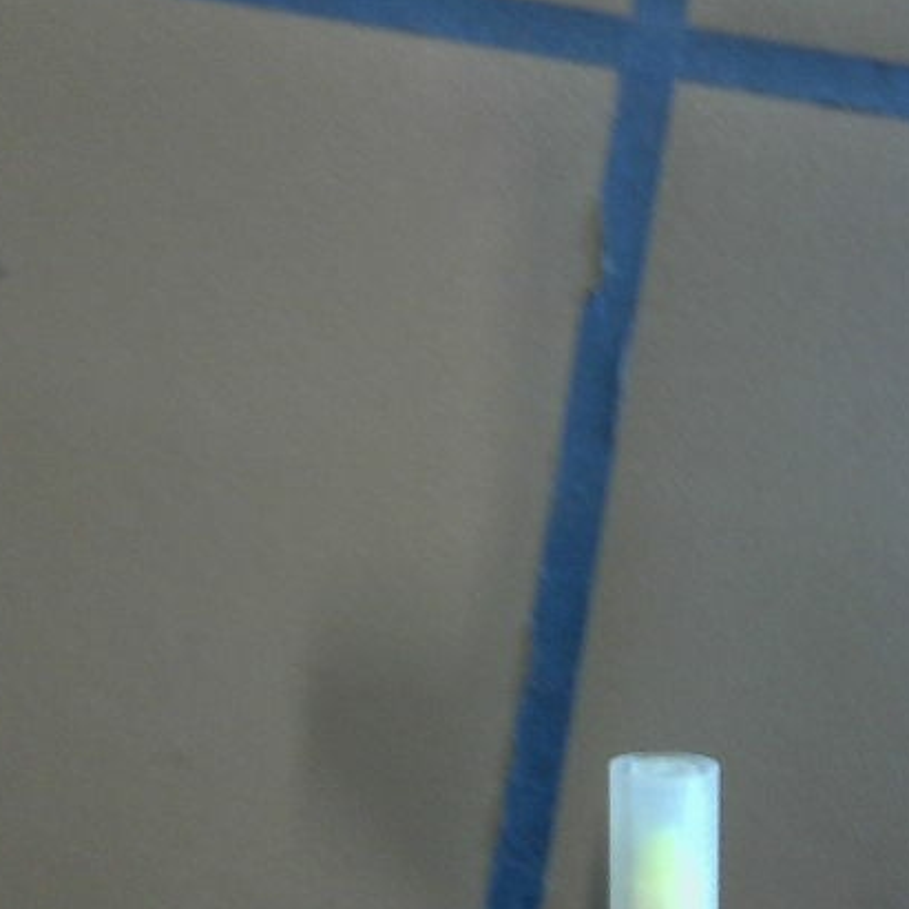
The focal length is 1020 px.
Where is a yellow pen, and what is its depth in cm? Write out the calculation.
Position in the image: (662, 892)
Edges: (609, 894), (717, 894)
Size in pixels = 717 - 609 = 108 px
Actual size ≈ 1.5 cm
Depth = focal length × actual size / size in pixels = 1020 × 1.5 / 108 = 14.2 cm
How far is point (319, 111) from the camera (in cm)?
18.7
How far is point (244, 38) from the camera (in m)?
0.188
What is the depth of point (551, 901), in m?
0.181
